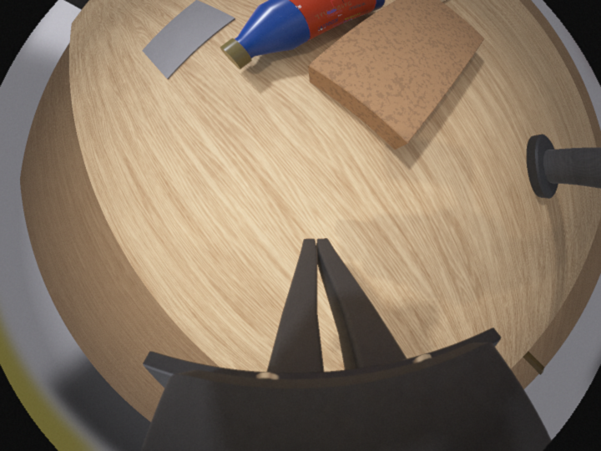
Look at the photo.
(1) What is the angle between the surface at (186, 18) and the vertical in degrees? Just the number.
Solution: 90
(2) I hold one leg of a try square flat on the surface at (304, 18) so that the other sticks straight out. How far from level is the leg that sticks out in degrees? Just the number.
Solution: 35
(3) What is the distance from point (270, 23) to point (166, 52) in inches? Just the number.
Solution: 6.5
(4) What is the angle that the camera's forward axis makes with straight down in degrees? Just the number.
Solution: 11
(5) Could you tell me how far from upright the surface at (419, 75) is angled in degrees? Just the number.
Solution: 90
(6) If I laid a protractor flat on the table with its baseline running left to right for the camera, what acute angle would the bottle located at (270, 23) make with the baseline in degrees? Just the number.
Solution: 39
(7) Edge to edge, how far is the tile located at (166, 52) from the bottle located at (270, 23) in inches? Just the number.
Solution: 2.2
